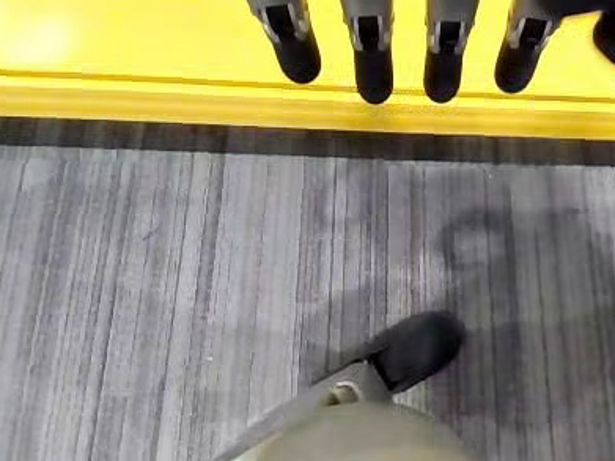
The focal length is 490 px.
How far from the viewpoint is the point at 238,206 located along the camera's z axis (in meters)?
0.601

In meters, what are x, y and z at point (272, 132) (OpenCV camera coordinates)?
(-0.040, -0.119, 0.614)

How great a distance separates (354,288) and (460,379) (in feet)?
0.509

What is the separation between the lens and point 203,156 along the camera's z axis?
61.9 centimetres

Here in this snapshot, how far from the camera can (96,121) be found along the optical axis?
2.098 feet

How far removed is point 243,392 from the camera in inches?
21.78

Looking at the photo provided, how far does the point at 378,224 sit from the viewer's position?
1.895 feet

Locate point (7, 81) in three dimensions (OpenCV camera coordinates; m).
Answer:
(-0.210, -0.107, 0.392)

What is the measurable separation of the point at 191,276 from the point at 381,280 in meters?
0.215

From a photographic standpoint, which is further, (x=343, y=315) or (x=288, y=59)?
(x=343, y=315)

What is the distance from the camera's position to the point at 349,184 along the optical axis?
0.591 meters

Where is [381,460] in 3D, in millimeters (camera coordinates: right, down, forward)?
(32, 99, 212)

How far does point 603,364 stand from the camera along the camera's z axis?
0.511 meters

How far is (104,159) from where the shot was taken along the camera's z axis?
2.074ft

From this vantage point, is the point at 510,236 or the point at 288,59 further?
the point at 510,236

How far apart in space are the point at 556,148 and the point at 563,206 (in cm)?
7.6

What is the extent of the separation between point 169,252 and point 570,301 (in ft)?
1.525

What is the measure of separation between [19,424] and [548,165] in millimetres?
652

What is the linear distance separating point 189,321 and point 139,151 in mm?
212

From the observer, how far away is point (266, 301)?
57.2 cm
